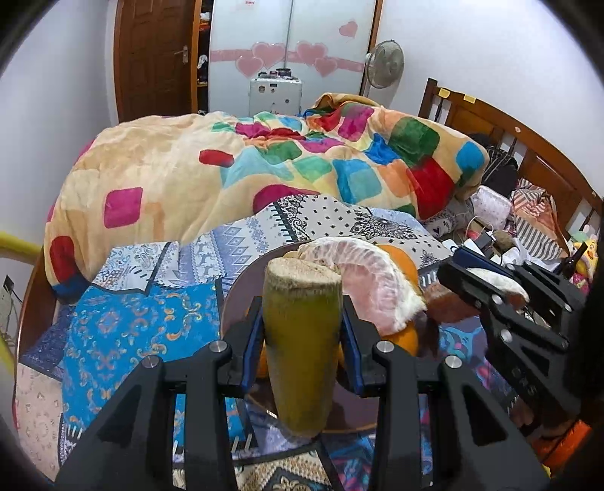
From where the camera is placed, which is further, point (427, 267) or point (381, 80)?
point (381, 80)

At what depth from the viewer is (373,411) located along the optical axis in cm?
13.3

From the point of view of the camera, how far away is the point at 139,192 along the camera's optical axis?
36.2cm

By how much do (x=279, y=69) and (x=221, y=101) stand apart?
0.535m

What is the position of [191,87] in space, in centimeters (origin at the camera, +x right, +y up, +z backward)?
(-85.5, 119.0, -133.0)

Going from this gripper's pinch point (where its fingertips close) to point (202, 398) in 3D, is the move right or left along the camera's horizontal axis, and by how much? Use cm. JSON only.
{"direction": "left", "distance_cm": 2.9}

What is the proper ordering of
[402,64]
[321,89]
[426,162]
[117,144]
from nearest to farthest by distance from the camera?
[117,144] < [426,162] < [402,64] < [321,89]

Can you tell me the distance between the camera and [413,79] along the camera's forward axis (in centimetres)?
130.5

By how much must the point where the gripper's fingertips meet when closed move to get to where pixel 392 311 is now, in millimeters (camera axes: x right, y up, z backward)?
(57, -9, -5)

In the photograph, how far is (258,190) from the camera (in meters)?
0.372

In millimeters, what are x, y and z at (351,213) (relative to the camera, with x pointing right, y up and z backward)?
(78, 48, -363)

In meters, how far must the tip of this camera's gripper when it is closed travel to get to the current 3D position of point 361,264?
0.058

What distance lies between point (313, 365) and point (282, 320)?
2.7cm

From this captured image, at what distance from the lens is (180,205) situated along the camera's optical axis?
371 millimetres

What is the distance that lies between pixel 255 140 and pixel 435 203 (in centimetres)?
55.5

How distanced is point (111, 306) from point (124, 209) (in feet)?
0.788

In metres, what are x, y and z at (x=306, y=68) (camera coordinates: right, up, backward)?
(0.032, 1.469, -1.543)

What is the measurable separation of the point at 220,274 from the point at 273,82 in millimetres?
1486

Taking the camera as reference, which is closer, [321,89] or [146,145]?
[146,145]

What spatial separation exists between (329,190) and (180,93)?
227.5cm

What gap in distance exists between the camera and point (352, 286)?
0.158 meters

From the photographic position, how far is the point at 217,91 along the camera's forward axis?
4.804 ft

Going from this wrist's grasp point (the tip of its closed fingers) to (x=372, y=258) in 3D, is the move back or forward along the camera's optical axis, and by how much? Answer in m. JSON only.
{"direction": "forward", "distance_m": 0.033}

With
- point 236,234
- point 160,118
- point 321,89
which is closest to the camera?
point 236,234

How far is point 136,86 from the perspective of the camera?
1.464 metres

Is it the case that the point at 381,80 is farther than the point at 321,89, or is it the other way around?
the point at 321,89

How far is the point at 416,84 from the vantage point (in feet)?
4.258
